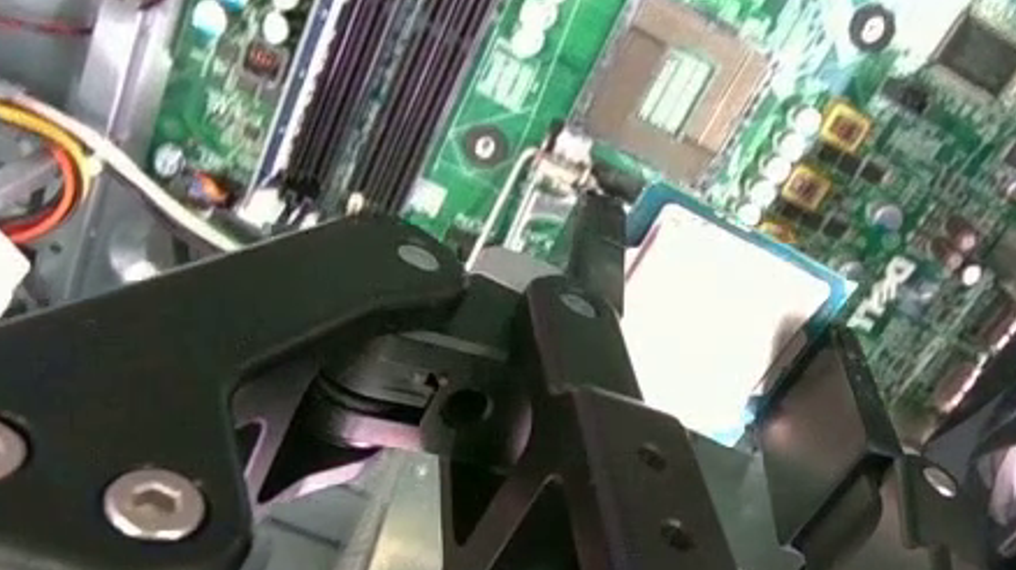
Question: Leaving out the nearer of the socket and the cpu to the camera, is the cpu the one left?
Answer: no

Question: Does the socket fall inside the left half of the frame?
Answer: no

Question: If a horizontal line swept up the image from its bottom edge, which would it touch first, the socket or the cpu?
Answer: the cpu

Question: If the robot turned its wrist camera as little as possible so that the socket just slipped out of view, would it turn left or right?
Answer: left

